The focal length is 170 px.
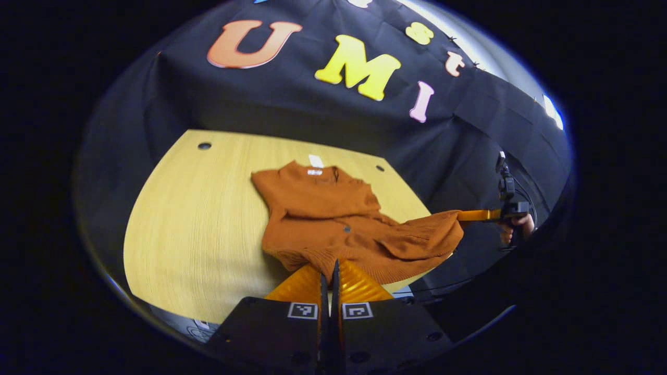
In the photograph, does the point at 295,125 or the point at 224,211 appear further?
the point at 295,125

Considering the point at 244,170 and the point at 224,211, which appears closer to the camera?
the point at 224,211

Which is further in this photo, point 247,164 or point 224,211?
point 247,164

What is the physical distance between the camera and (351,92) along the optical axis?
61.1 cm

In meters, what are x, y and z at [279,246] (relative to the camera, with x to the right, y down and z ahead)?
(-0.109, 0.129, 0.314)

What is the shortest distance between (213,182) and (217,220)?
0.163 metres

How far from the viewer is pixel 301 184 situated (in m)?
0.498

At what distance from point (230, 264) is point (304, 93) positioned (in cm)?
68.1

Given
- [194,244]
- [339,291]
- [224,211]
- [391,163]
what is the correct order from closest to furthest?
[339,291], [194,244], [224,211], [391,163]

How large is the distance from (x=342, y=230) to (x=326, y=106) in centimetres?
57.3

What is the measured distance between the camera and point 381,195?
682 mm

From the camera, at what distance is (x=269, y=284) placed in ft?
0.803

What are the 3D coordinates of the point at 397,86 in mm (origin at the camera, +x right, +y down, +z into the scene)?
(331, -597, 633)

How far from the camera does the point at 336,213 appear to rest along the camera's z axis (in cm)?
44.7

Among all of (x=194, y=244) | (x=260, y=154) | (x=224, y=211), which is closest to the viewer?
(x=194, y=244)

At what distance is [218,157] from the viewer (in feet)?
1.591

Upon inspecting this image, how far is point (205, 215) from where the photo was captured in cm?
29.8

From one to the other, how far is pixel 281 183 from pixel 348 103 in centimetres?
50.9

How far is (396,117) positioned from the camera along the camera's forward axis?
2.569 feet

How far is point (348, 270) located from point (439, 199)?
1.199 meters

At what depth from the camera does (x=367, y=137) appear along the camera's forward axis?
2.744ft

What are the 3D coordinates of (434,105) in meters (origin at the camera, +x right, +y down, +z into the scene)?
(0.653, -0.613, 0.779)

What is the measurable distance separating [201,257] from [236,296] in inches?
4.11
